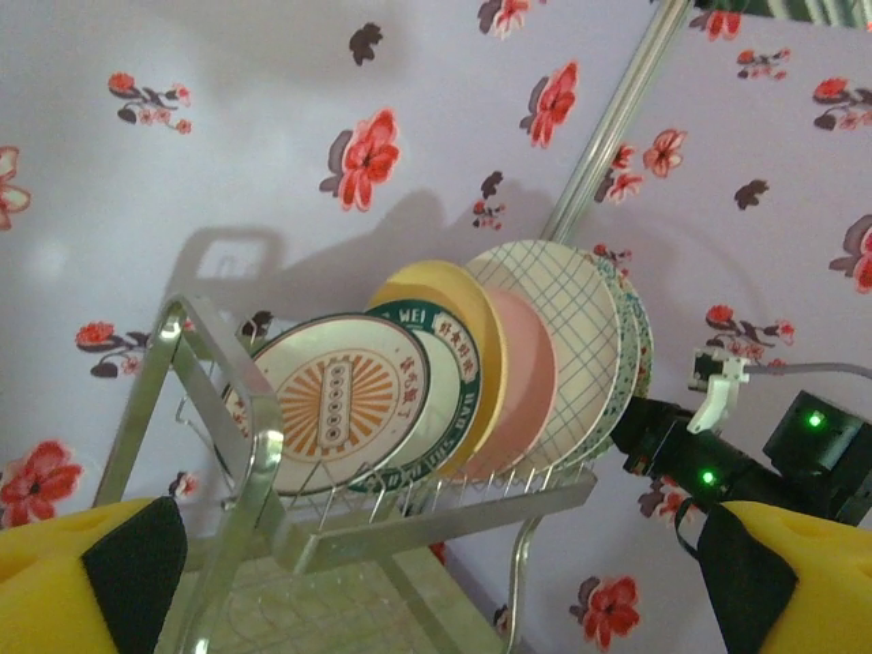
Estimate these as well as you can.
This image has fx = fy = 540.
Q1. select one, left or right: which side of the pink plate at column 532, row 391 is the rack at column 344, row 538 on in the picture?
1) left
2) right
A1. 1) left

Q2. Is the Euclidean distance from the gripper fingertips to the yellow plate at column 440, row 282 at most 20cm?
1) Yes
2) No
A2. 2) No

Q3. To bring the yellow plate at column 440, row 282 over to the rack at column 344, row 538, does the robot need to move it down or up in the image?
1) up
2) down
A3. 2) down

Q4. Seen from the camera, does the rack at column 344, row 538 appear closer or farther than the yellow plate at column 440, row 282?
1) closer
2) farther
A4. 1) closer

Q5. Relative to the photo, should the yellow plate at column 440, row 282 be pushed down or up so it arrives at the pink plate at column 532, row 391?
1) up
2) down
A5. 2) down

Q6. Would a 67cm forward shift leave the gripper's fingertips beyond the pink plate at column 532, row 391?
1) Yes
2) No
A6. 1) Yes

